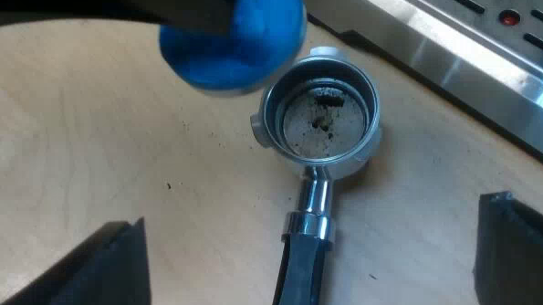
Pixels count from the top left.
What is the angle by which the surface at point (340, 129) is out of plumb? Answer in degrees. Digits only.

83

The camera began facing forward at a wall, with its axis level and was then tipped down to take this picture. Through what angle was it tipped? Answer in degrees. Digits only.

61

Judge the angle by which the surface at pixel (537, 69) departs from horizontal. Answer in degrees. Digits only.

8

